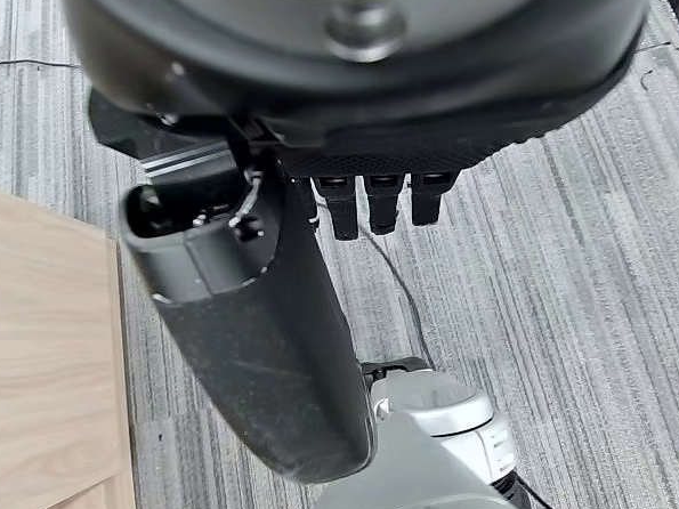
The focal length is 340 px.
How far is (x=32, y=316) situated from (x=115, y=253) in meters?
0.21

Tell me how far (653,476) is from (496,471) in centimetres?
44.1

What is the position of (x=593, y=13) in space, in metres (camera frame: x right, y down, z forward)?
(0.032, -0.030, 0.043)

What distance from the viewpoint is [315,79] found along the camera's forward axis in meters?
0.05

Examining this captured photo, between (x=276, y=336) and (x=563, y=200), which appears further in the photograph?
(x=563, y=200)

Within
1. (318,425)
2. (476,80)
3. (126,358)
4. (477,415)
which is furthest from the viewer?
(126,358)

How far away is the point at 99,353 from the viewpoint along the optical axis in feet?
1.86

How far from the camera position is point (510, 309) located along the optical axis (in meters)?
0.56

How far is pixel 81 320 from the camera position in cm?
54.9

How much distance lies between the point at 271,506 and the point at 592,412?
52.1 cm

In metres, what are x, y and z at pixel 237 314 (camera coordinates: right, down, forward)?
(-0.017, 0.010, 0.059)

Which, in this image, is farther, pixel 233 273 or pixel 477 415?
pixel 477 415

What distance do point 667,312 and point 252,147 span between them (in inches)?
28.37

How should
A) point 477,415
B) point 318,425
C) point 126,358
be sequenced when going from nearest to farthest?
point 318,425, point 477,415, point 126,358

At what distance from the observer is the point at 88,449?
0.50 metres

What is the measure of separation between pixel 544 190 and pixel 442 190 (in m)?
0.59

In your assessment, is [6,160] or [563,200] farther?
[6,160]

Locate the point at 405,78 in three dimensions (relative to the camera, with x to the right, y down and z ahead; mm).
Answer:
(9, -24, 47)

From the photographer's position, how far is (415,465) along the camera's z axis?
0.18 metres

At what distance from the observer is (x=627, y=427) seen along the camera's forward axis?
0.51 m

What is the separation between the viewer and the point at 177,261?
0.179 feet

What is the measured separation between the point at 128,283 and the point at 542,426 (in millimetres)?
746

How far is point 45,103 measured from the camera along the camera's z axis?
77.7 centimetres
